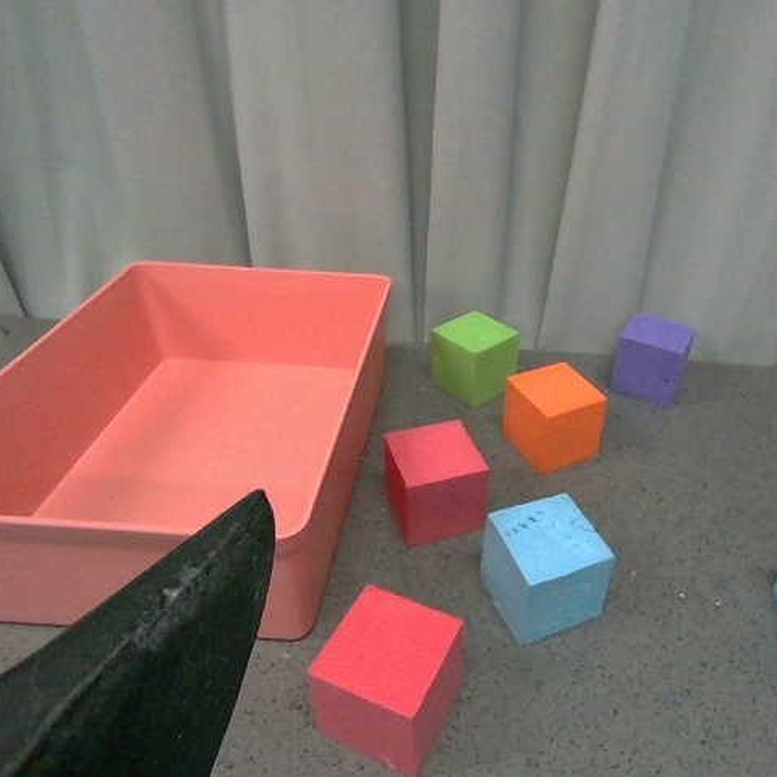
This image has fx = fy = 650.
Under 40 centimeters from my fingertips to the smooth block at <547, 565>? yes
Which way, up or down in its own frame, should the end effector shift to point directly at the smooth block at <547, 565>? down
